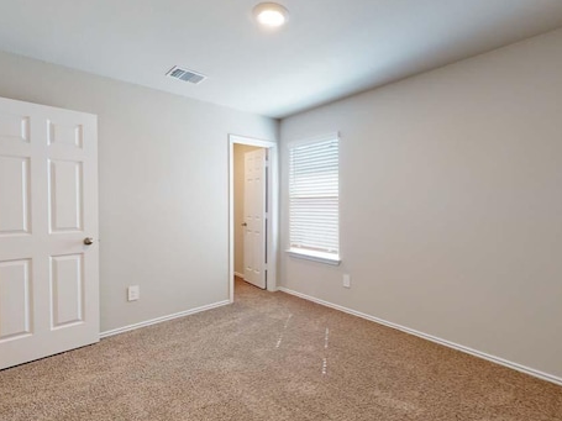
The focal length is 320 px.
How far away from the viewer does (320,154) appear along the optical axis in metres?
3.89

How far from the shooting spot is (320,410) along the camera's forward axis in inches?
76.3

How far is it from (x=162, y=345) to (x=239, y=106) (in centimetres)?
266

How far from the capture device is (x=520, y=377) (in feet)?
7.09

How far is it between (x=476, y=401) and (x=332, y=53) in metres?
2.62

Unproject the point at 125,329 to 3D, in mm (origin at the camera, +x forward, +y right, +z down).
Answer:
(3270, -1470, 1136)

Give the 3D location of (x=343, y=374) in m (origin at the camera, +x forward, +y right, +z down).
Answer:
(2.32, 0.46, 1.18)

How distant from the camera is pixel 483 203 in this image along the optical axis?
2429mm

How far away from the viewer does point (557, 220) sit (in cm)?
205

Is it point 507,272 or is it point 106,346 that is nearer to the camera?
point 507,272

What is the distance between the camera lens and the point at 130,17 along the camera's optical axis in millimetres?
2151

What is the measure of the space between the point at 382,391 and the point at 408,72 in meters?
2.57

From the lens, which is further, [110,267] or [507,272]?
[110,267]

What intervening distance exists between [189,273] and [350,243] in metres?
1.81

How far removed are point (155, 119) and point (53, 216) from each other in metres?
1.29

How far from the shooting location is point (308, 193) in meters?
4.10

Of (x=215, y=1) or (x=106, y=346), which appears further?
(x=106, y=346)

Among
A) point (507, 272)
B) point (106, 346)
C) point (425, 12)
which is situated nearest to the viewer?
point (425, 12)

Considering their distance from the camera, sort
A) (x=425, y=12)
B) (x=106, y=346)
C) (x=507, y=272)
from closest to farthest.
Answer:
(x=425, y=12) < (x=507, y=272) < (x=106, y=346)

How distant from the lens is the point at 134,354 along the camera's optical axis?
108 inches

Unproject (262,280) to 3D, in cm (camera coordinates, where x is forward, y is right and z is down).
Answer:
(463, -24, 99)

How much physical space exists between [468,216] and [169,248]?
292 centimetres

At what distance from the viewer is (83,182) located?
9.55 feet
